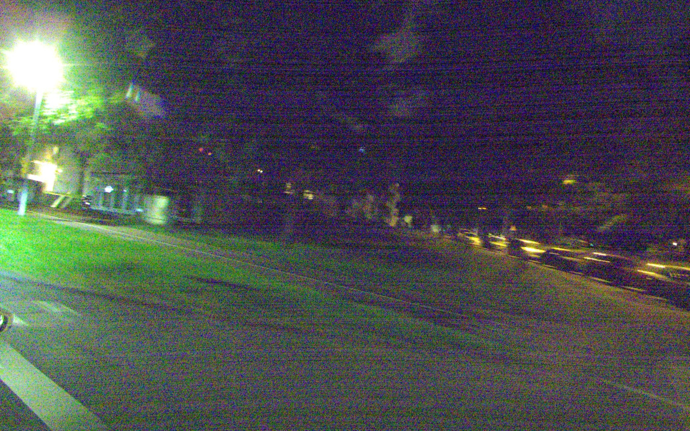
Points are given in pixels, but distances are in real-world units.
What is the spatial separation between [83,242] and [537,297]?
38.8ft

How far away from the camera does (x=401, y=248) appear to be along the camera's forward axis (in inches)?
887

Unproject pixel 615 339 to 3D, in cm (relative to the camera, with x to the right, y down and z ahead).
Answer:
(514, 212, 679)

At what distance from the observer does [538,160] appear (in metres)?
10.6

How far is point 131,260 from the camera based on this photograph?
6.77 m

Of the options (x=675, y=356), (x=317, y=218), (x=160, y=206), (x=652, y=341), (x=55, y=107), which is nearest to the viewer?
(x=675, y=356)

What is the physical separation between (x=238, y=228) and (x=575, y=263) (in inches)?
891

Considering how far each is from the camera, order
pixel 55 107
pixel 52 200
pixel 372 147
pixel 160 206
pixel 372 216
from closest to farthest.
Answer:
pixel 372 147, pixel 55 107, pixel 160 206, pixel 52 200, pixel 372 216

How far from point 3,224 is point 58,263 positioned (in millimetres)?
7266

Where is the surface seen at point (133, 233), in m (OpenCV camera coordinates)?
(-8.78, 0.34, 14.64)

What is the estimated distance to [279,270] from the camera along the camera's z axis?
993 cm

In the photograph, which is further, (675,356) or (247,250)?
(247,250)

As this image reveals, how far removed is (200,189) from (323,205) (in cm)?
1640

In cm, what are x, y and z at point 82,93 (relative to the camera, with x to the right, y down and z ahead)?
(-1215, -585, 1632)

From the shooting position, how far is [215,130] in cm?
1314

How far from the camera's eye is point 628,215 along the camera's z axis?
110 feet

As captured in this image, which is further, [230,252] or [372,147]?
[230,252]

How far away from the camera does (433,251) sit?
22.4 metres

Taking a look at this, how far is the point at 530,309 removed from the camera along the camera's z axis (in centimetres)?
847

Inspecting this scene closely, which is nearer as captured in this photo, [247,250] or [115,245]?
[115,245]

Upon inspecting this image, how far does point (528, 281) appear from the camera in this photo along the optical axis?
13.3m

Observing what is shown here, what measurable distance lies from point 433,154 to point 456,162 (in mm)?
1402

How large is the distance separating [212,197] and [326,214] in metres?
16.1
